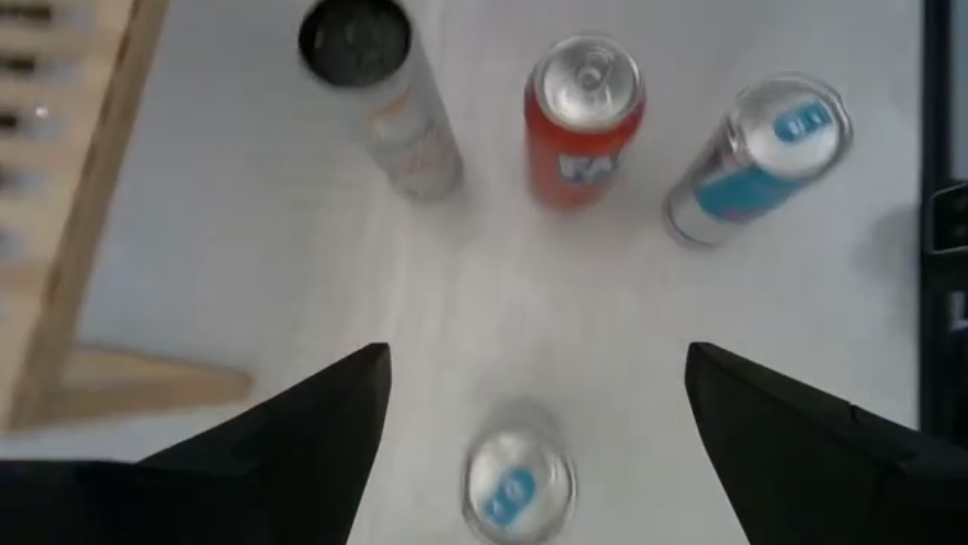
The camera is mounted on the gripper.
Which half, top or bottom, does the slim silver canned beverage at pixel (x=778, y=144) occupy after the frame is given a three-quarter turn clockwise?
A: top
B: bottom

A

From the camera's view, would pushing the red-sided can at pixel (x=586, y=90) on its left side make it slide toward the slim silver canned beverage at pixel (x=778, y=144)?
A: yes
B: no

A

